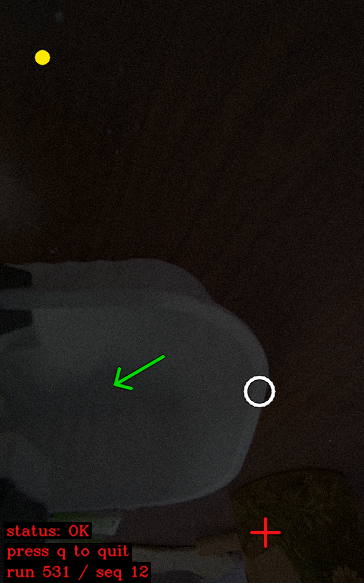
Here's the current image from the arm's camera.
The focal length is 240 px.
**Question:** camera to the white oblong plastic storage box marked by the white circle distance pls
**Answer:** roughly 11.4 centimetres

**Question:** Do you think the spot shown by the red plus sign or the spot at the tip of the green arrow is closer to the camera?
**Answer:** the spot at the tip of the green arrow

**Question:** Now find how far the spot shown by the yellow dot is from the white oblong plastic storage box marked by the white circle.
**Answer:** roughly 16.3 centimetres

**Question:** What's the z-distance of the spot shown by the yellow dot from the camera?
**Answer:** roughly 9.5 centimetres

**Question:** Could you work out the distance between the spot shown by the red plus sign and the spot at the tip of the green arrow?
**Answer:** roughly 25.1 centimetres

